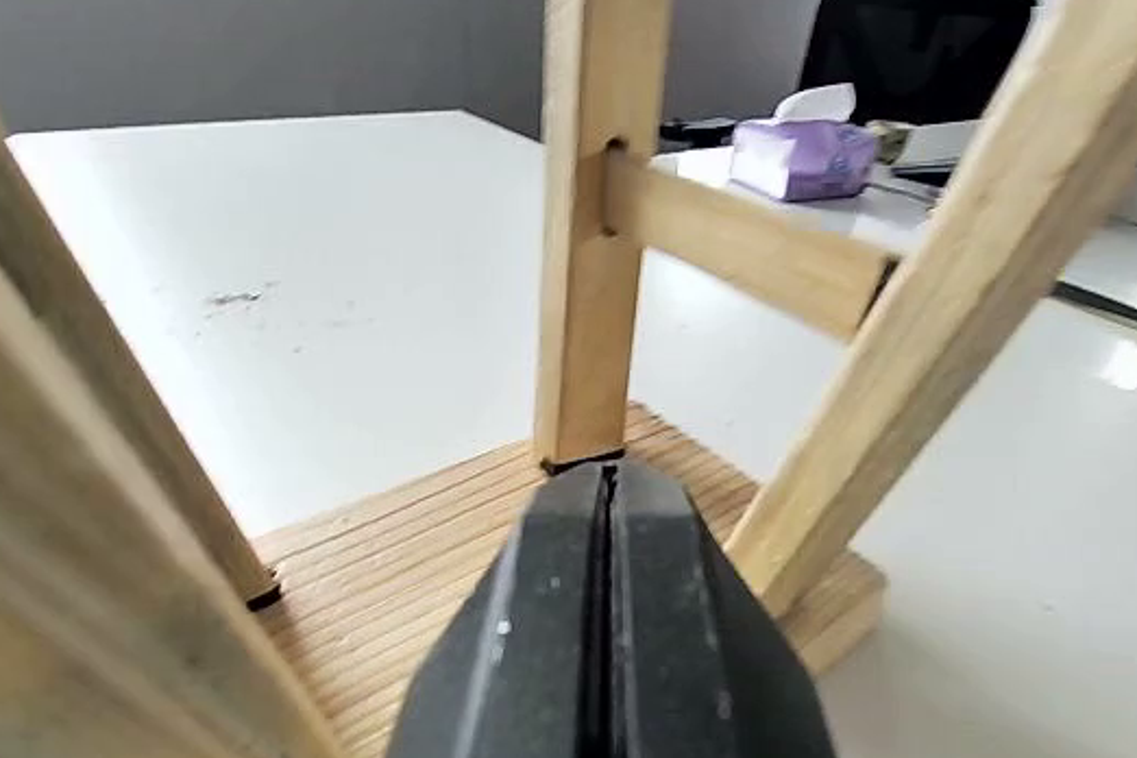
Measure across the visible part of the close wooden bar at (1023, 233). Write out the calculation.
True size ~ 2.6 cm
Opposite edges: (951, 185), (1065, 261)
Size in pixels = sqrt((1065 - 951)**2 + (261 - 185)**2) = 137 px
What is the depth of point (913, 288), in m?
0.133
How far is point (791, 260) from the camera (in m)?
0.167
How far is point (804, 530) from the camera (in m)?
0.169
